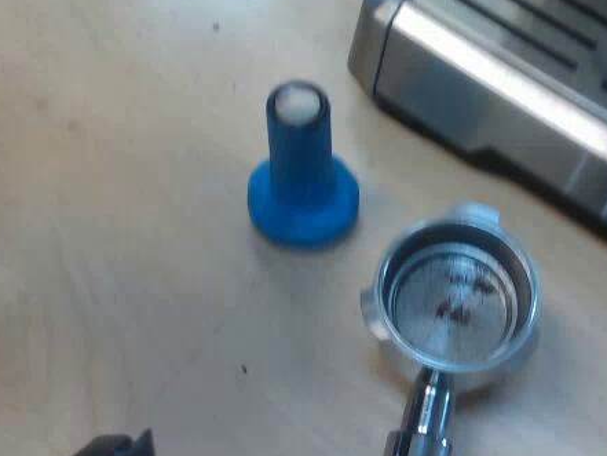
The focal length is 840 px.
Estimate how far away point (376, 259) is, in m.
0.379
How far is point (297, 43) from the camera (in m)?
0.439
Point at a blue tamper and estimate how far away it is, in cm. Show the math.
Position in the image: (303, 194)
Opposite edges: (303, 81), (303, 245)
Apparent size = 245 - 81 = 164 px
True size ≈ 7.2 cm
Distance from the camera = focal length · true size / apparent size = 840 · 7.2 / 164 = 36.9 cm
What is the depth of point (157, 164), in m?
0.399
